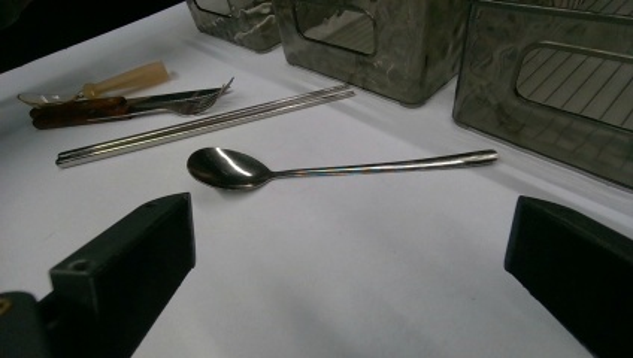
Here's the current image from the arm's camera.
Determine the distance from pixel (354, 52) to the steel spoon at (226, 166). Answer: 13cm
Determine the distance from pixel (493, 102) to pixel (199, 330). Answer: 20cm
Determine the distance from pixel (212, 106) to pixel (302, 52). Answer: 9cm
